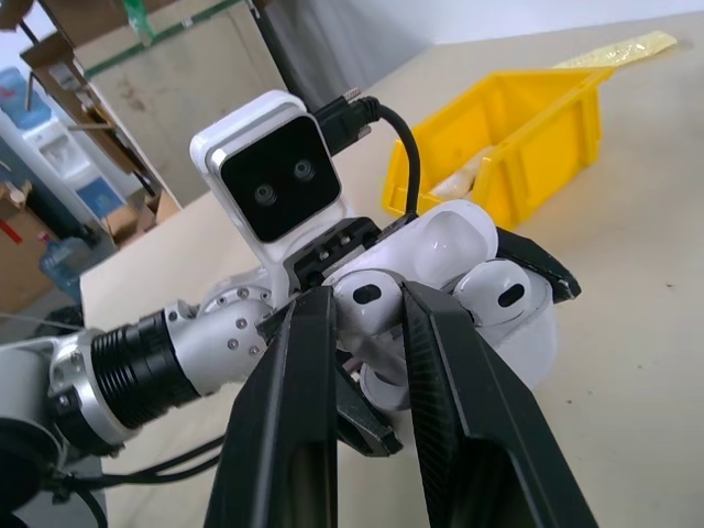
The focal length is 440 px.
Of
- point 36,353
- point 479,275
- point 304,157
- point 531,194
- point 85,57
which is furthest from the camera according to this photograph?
point 85,57

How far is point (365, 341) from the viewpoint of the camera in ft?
0.339

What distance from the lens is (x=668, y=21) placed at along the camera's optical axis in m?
0.560

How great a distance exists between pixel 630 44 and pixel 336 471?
0.657m

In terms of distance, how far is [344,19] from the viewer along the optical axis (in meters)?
1.057

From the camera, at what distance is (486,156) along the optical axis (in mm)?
328

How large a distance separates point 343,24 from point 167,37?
18.17 inches

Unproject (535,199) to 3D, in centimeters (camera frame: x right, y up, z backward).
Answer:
(16.2, 5.5, -37.2)

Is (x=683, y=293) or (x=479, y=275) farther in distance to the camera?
(x=683, y=293)

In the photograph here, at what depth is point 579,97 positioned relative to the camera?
0.351 metres

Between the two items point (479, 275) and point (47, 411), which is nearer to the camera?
point (479, 275)

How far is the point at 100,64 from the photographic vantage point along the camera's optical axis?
1.067 metres

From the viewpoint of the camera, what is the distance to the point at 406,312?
9.4 cm

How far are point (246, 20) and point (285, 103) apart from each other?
1.252 metres

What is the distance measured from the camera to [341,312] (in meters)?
0.102

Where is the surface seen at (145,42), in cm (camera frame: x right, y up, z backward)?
(-50.6, 55.8, -108.7)

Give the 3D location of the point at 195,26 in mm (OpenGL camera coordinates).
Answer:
(-402, 629, -1146)

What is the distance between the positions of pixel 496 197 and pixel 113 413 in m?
0.300

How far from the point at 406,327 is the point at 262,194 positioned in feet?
0.339

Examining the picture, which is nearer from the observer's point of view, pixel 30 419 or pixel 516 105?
pixel 30 419

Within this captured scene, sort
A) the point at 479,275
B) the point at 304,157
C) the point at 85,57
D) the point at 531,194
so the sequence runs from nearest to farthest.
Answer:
1. the point at 479,275
2. the point at 304,157
3. the point at 531,194
4. the point at 85,57

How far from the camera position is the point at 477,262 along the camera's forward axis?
0.126m

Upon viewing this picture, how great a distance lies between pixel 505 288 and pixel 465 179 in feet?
0.964
